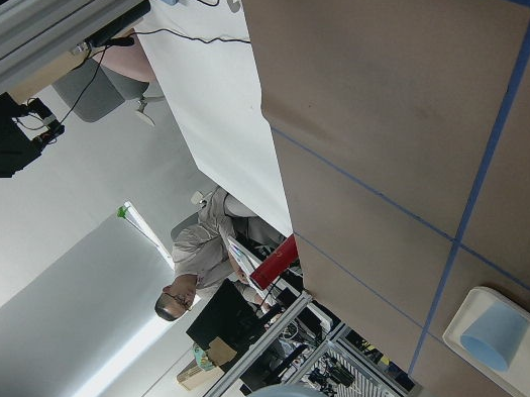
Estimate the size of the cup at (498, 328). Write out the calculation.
True size ≈ 9.9 cm
Edges: (479, 361), (511, 308)
Size in the image = √((511 - 479)² + (361 - 308)²) = 62 px
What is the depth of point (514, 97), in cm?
45.6
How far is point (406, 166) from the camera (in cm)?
66.6
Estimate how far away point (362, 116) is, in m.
0.66
